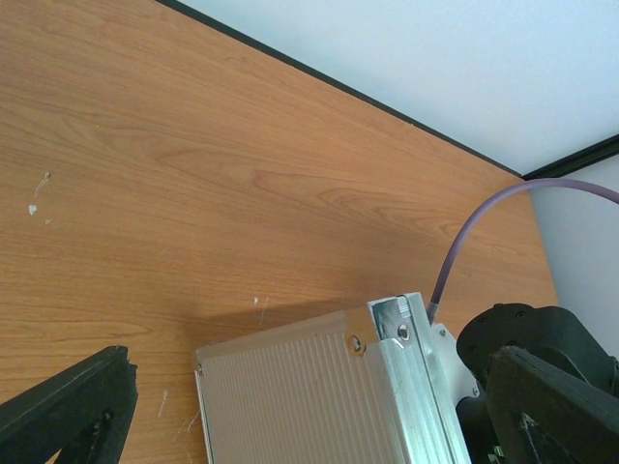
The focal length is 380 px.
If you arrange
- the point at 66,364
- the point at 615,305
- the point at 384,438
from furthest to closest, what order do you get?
the point at 615,305
the point at 66,364
the point at 384,438

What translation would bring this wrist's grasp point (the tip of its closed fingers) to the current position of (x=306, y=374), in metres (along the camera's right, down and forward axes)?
(-0.001, 0.029, 0.076)

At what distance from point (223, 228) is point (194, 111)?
0.452 ft

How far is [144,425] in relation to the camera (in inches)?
11.53

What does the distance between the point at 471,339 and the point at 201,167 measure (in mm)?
300

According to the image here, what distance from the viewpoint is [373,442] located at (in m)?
0.139

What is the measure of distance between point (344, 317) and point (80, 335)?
239 millimetres

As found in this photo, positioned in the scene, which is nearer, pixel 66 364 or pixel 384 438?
pixel 384 438

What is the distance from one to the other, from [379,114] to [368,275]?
286 millimetres

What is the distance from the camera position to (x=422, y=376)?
0.143 m

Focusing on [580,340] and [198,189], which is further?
[198,189]

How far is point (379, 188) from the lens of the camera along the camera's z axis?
55.4cm

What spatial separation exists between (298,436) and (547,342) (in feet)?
0.478

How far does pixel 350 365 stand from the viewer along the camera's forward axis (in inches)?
5.83

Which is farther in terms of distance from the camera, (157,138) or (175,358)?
(157,138)

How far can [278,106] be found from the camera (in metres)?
0.492

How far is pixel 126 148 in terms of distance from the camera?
0.359 metres

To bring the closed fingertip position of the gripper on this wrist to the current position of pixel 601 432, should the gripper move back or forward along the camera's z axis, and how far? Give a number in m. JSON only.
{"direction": "back", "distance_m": 0.036}

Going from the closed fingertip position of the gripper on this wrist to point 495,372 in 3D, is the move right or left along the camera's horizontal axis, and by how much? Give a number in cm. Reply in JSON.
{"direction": "right", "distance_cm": 4.5}

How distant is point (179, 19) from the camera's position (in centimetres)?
44.7

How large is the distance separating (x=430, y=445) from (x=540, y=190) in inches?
36.88

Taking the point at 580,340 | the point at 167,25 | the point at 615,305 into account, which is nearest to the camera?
the point at 580,340

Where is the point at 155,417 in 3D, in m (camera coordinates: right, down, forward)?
(-0.120, 0.147, 0.299)

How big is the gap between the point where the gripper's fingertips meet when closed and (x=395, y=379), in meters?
0.054

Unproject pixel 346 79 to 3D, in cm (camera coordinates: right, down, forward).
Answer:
(6.5, -24.5, 60.2)

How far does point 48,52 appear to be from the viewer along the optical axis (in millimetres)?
347

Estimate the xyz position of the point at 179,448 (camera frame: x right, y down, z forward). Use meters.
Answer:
(-0.102, 0.173, 0.301)
